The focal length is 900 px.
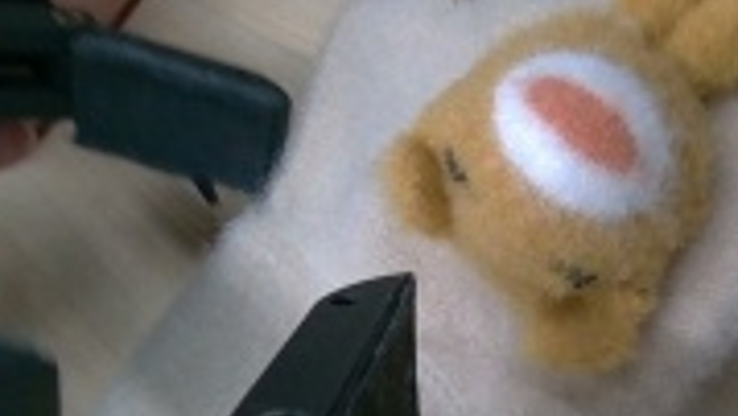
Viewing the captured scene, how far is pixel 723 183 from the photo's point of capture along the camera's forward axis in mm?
121

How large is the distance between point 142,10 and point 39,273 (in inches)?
3.18

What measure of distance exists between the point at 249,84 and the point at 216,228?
0.054m

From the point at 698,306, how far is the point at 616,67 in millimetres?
35

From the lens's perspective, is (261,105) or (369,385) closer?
(369,385)

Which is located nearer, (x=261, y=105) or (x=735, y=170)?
(x=735, y=170)

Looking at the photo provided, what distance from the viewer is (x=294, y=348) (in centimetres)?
8.5

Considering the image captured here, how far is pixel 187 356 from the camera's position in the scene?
6.32 inches

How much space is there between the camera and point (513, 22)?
14.3cm

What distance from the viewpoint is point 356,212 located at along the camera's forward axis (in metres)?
0.148

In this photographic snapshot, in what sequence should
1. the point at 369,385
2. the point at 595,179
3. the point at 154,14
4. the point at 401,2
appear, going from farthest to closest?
the point at 154,14
the point at 401,2
the point at 595,179
the point at 369,385

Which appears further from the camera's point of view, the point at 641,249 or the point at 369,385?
the point at 641,249

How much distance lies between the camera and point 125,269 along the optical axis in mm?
239

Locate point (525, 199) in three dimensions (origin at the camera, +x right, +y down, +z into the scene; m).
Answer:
(0.019, -0.001, 0.109)

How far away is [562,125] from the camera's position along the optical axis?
0.354 feet

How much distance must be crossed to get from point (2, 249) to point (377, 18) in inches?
6.33

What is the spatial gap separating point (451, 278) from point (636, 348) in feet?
0.093

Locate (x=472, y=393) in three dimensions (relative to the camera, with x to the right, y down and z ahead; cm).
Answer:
(1.5, 2.6, 12.5)

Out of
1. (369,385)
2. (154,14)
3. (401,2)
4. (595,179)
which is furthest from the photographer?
(154,14)

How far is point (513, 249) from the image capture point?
0.111m

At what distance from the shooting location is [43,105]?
190mm

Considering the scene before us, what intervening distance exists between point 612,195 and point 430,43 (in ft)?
0.182

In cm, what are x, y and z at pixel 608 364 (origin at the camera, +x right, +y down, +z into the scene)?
(3.2, 2.1, 11.4)
